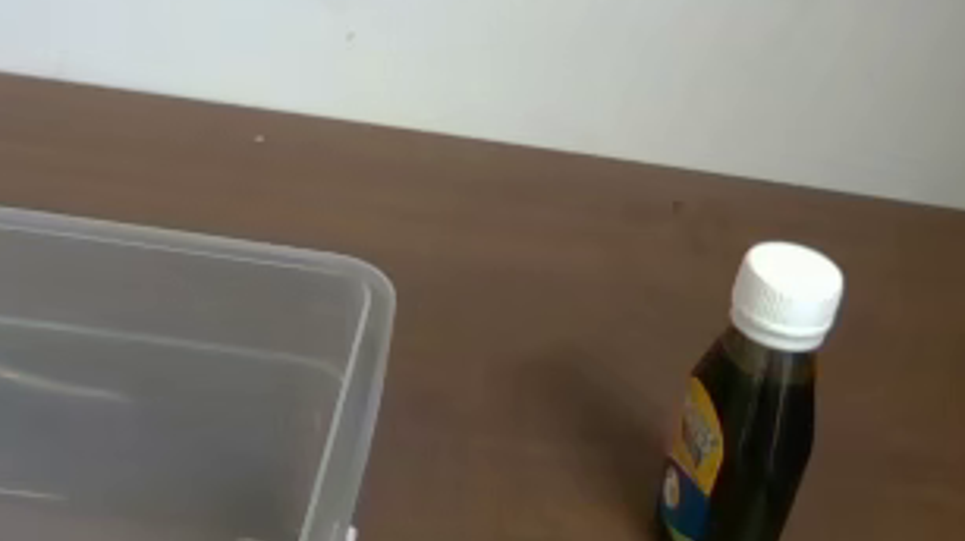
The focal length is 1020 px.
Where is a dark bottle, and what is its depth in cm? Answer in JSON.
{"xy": [749, 394], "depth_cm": 30.5}
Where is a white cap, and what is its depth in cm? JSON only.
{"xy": [793, 281], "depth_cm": 29.4}
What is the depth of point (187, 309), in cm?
28.3
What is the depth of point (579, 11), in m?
0.603
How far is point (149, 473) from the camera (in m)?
0.311
